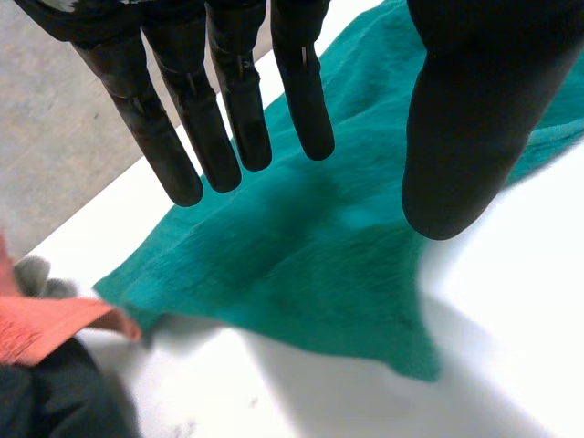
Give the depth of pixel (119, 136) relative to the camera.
0.645 meters

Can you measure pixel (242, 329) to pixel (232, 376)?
0.028 meters

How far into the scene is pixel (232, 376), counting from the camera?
0.205 meters

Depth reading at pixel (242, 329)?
0.223 meters

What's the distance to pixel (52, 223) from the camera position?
0.633 meters

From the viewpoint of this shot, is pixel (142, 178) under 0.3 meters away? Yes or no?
no

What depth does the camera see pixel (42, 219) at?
0.624 meters

